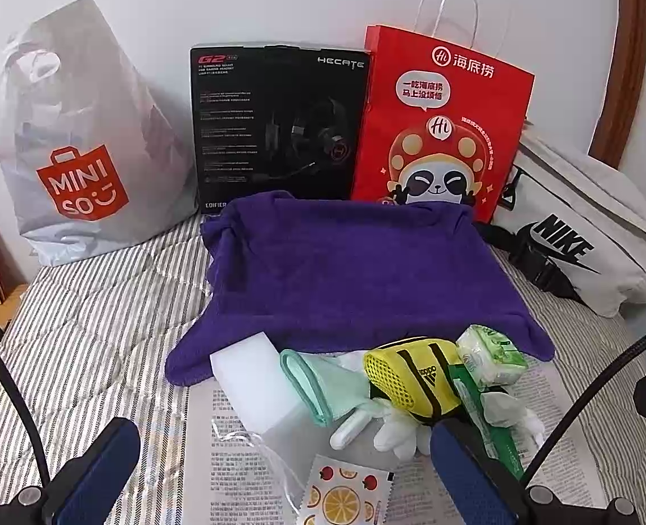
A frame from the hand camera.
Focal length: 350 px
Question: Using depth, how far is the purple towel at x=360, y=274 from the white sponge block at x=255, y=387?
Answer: Around 7.7 inches

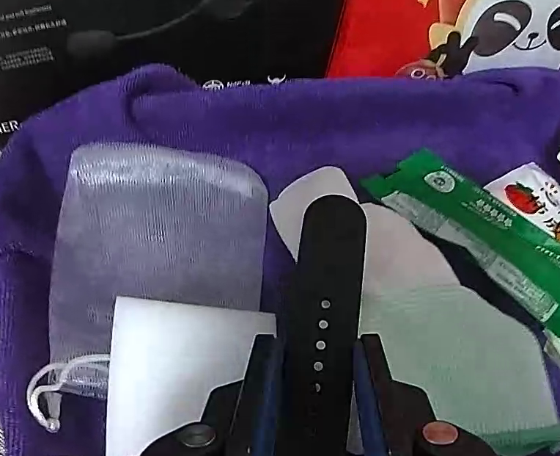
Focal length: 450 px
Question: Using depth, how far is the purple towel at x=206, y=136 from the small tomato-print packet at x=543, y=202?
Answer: Around 7.4 inches

